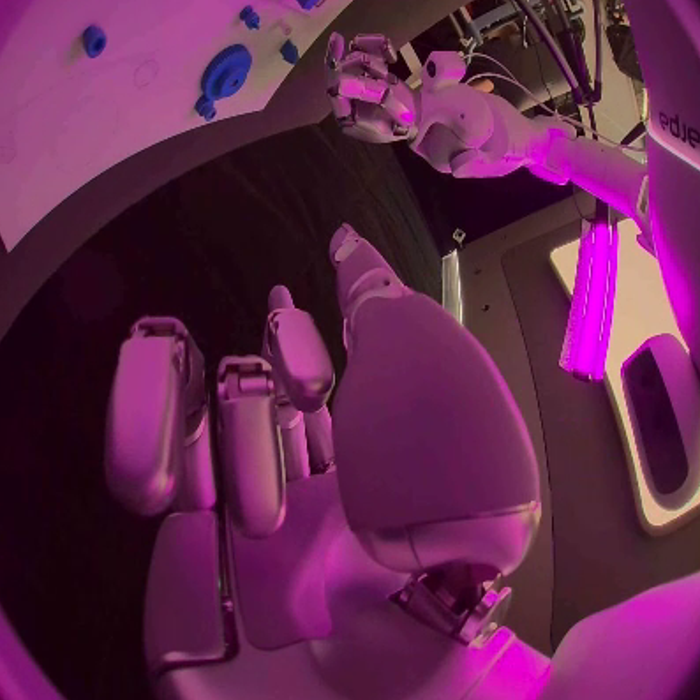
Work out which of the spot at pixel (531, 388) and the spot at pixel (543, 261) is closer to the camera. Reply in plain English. Closer: the spot at pixel (531, 388)
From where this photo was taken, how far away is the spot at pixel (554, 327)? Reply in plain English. Somewhere near 1.39 metres.
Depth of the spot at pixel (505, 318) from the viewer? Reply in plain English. Approximately 1.76 metres.
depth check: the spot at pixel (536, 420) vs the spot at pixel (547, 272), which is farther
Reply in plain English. The spot at pixel (547, 272) is further away.
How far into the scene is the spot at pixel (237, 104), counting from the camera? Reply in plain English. Depth: 0.24 metres.
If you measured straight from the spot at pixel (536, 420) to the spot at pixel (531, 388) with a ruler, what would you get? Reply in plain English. Approximately 0.20 metres.
